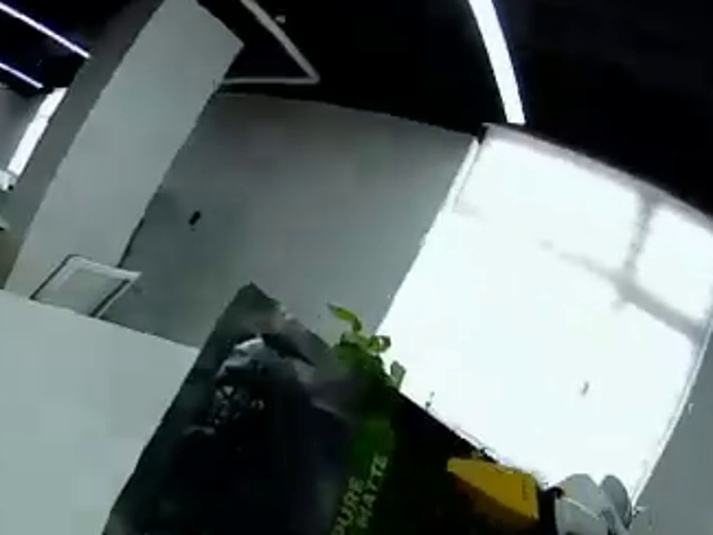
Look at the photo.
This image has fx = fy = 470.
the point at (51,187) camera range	233 centimeters.
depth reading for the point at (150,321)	336 centimeters.
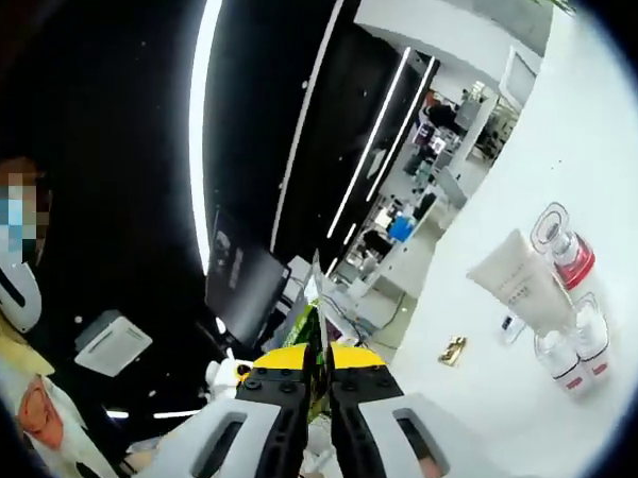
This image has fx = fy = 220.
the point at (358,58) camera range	278 centimeters.
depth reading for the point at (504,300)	13 centimeters.
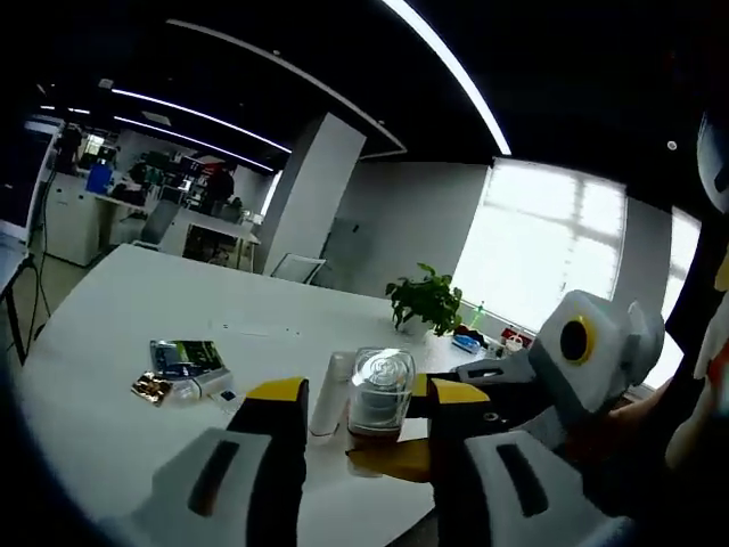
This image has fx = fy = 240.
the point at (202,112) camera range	305 centimeters.
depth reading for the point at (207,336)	47 centimeters.
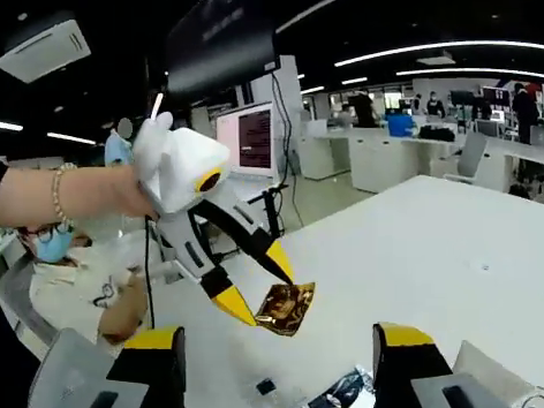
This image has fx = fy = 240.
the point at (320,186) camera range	361 centimeters.
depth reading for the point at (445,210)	62 centimeters.
